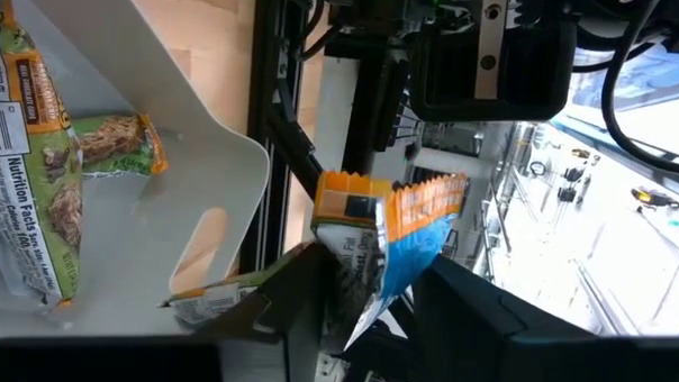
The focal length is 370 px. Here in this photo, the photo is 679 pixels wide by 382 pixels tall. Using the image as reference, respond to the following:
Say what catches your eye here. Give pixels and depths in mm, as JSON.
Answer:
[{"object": "granola bar", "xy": [389, 243], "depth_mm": 82}]

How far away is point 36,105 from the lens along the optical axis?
13.2cm

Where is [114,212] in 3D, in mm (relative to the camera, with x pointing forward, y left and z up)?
(220, 138, -13)

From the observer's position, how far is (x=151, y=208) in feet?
0.76

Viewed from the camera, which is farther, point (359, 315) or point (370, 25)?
point (370, 25)

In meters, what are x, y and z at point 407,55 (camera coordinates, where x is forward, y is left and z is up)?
(0.607, -0.113, 0.225)

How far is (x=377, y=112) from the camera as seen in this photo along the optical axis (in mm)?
629

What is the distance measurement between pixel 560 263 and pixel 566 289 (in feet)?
0.87

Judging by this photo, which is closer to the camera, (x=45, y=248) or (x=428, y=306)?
(x=428, y=306)

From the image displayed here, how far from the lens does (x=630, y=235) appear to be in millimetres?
3406

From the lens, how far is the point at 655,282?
121.44 inches

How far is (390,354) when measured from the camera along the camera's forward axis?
1.229 feet

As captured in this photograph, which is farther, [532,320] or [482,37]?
[482,37]

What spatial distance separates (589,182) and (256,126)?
4.33 m

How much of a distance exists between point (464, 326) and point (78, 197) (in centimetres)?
16.7

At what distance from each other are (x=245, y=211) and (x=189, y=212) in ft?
0.12

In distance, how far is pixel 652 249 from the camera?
3.17m

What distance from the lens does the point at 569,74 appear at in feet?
0.48
